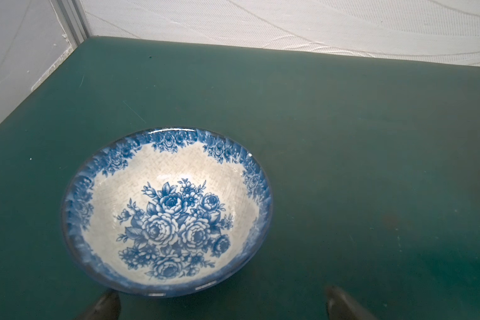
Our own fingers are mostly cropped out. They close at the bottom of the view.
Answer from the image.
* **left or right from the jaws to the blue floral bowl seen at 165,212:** Left.
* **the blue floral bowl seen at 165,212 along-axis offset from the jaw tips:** 3in.
